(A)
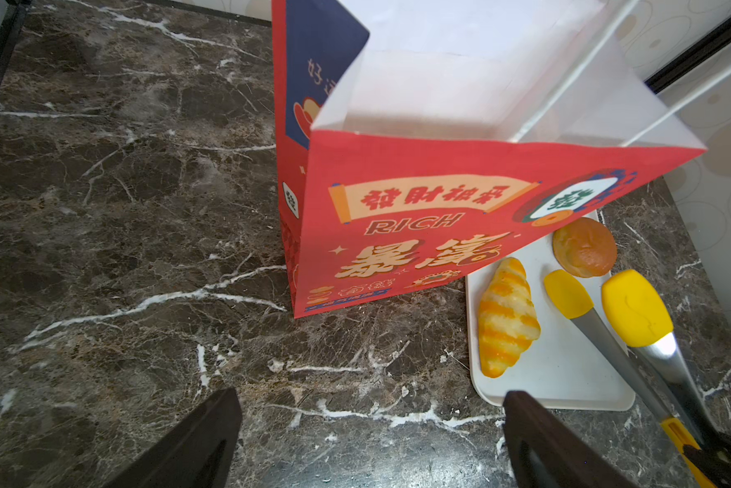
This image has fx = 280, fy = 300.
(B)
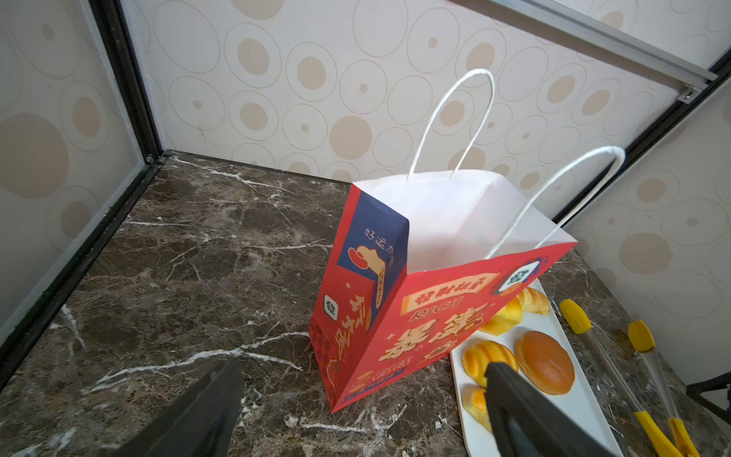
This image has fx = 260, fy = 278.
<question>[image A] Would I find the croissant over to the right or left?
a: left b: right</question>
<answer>b</answer>
